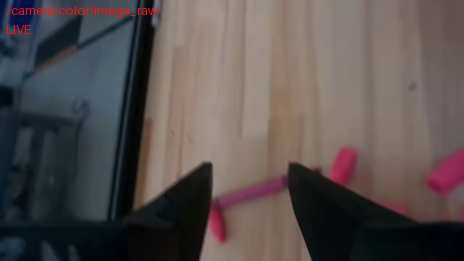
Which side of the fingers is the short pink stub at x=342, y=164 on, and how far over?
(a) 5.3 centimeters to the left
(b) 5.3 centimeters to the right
b
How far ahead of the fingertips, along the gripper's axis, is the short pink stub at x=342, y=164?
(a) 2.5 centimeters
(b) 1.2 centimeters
a
